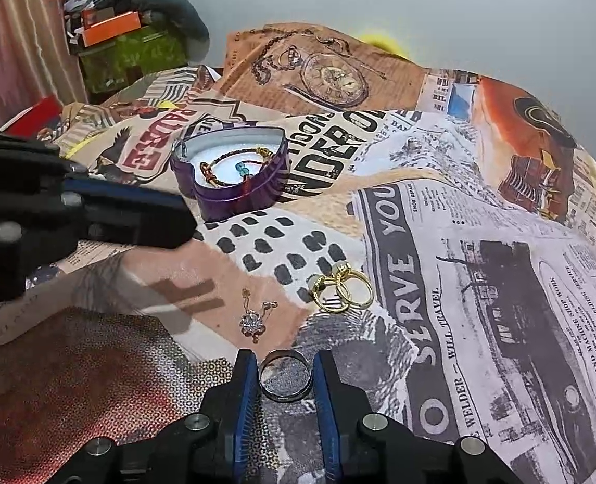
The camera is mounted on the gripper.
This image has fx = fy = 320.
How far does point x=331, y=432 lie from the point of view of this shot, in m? 0.072 metres.
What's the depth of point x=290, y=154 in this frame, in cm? 30.0 centimetres.
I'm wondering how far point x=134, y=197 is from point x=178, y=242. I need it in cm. 2.4 centimetres.
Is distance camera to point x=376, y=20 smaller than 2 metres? Yes.
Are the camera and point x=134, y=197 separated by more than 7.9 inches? No.
